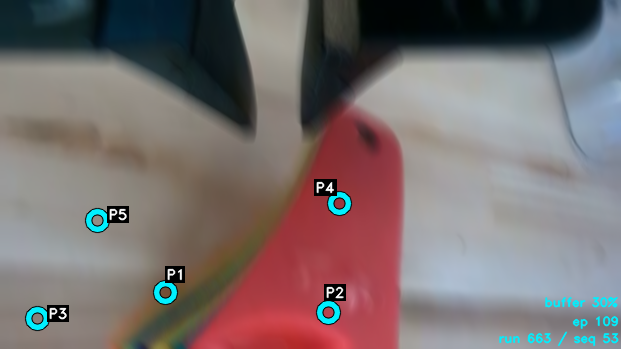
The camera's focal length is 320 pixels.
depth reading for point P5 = 0.125 meters
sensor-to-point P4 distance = 0.092 meters
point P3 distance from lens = 0.110 meters
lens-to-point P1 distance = 0.126 meters
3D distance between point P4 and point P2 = 0.030 meters
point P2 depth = 0.077 meters
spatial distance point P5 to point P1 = 0.039 meters
